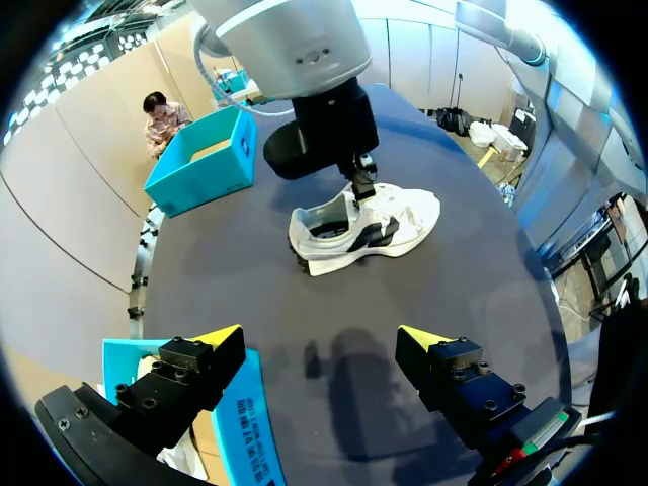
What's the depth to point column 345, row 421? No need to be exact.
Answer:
0.25m
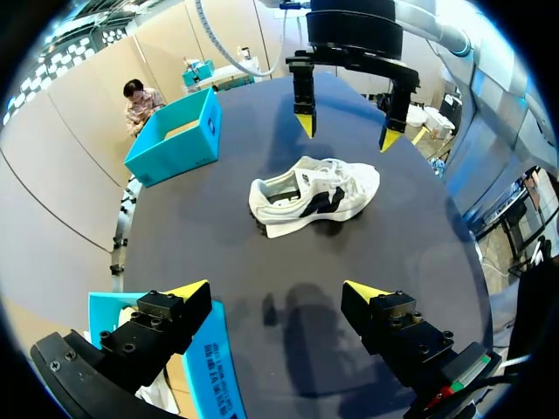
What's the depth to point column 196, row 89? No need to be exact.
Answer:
1.49m
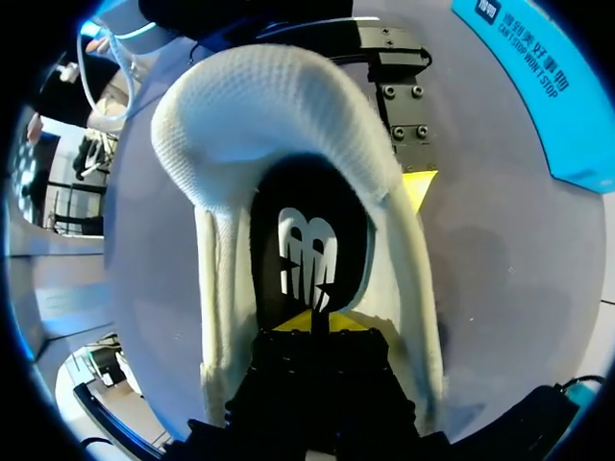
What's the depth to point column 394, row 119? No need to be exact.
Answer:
0.08m
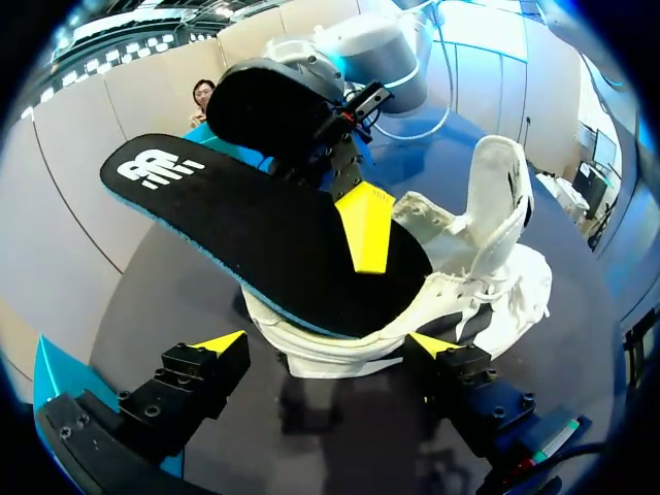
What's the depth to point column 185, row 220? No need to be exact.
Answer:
0.07m
